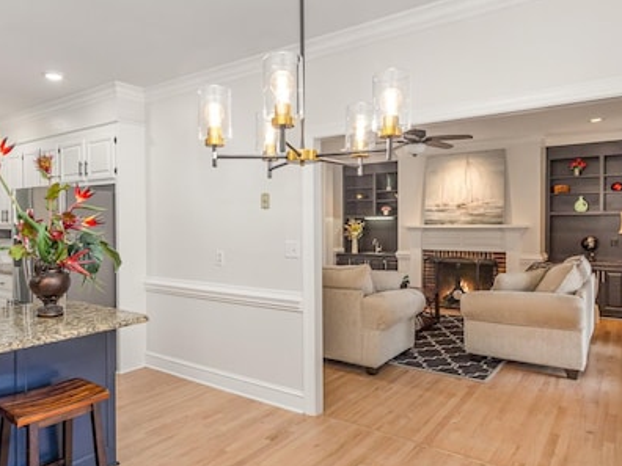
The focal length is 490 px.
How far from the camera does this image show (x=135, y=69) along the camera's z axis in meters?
3.82

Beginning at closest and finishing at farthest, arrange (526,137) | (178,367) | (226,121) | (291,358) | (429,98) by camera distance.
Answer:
1. (226,121)
2. (429,98)
3. (291,358)
4. (178,367)
5. (526,137)

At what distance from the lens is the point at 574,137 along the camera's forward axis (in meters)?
7.34

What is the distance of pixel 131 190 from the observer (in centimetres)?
435

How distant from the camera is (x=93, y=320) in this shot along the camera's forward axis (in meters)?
2.31

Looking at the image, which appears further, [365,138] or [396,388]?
[396,388]

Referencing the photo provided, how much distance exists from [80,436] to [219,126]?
5.97ft

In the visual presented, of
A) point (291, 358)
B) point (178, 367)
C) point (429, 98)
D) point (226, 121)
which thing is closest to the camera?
point (226, 121)

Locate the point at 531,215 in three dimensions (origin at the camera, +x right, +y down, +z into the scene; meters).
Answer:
(3.08, -0.24, 7.40)

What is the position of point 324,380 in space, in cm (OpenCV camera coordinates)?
(10, 129, 429)

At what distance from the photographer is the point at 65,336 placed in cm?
205

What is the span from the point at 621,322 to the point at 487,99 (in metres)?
5.40

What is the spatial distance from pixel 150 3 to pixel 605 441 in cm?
382

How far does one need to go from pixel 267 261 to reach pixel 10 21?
7.74 ft

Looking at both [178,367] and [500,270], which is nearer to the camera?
[178,367]

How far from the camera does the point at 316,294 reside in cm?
355

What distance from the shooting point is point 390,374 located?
4486 mm

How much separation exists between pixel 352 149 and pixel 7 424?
1973 mm

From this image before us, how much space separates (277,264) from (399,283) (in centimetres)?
203

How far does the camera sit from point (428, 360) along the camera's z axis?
4946mm

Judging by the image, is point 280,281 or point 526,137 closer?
point 280,281

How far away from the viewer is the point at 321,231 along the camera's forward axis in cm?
361

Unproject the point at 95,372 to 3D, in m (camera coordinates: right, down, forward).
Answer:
(-1.18, 0.77, 2.52)
